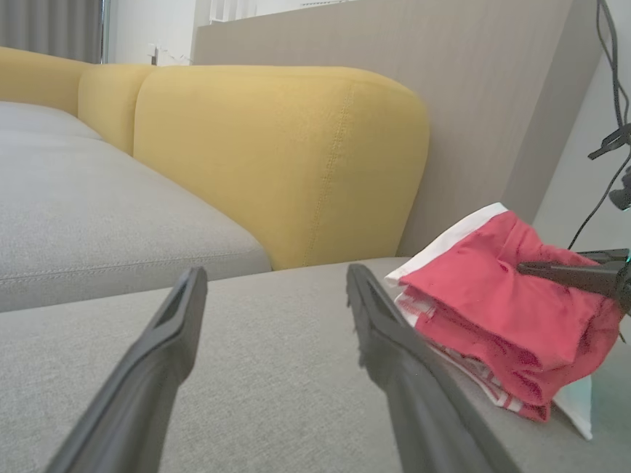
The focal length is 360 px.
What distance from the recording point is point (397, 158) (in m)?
0.711

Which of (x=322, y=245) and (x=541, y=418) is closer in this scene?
(x=541, y=418)

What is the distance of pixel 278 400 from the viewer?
9.12 inches

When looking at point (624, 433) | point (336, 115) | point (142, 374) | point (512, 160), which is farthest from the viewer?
point (512, 160)

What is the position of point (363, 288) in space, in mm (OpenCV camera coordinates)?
(12, 14, 95)

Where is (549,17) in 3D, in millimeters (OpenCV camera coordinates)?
(401, -377, 648)

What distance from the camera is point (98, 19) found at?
286.2 centimetres

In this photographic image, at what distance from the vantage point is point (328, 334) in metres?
0.324

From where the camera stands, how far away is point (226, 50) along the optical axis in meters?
1.445

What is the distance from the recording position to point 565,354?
0.284 m

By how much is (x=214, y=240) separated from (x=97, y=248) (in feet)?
0.610

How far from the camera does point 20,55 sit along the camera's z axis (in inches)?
78.42

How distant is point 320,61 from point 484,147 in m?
0.555

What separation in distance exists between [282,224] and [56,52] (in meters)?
3.335

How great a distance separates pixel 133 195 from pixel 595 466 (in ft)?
2.340

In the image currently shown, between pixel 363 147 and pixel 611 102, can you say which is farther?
pixel 611 102

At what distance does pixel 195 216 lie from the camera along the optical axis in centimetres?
64.9

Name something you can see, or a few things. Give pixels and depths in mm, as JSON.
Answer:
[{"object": "yellow backrest", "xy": [280, 158], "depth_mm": 688}]
